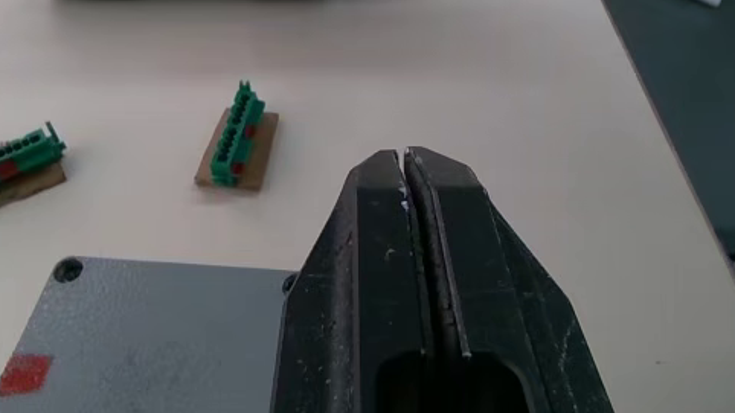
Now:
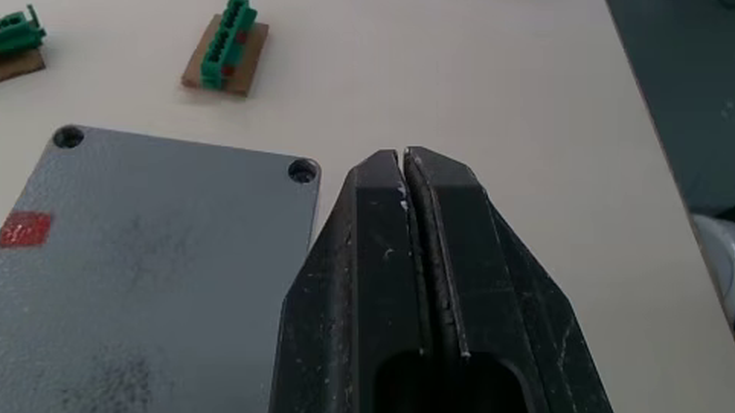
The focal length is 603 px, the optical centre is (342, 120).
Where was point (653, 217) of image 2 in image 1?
[694, 282]
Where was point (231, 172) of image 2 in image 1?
[225, 294]
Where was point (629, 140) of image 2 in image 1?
[660, 198]
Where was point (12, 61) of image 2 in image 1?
[36, 177]
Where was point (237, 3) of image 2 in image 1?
[244, 97]
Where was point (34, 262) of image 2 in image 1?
[31, 410]
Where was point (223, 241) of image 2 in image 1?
[217, 372]
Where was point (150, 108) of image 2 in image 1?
[165, 213]
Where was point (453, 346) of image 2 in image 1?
on the gripper
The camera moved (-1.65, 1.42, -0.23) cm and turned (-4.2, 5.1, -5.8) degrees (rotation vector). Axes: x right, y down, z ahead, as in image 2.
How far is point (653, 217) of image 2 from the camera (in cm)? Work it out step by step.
In image 1: (694, 282)
Lens distortion: small
With the camera's turn undone = (694, 282) rotated by (4.2, -5.1, 5.8) degrees = (605, 259)
Shift in x = 605 - 653 = -48 px
Pixels from centre = 605 - 342 = 263 px
Depth = (focal length * move right - pixels from centre * move ahead) / shift = (603 * (-1.65) - 263 * (-0.23)) / (-48) = (-994.95 - (-60.49)) / (-48) = -934.46 / (-48) = 19.5 cm
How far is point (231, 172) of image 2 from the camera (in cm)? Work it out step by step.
In image 1: (225, 294)
Lens distortion: small
With the camera's turn undone = (225, 294) rotated by (4.2, -5.1, 5.8) degrees = (156, 235)
Shift in x = 156 - 231 = -75 px
Pixels from centre = 156 - 342 = -186 px
Depth = (focal length * move right - pixels from centre * move ahead) / shift = (603 * (-1.65) - (-186) * (-0.23)) / (-75) = (-994.95 - 42.78) / (-75) = -1037.73 / (-75) = 13.8 cm
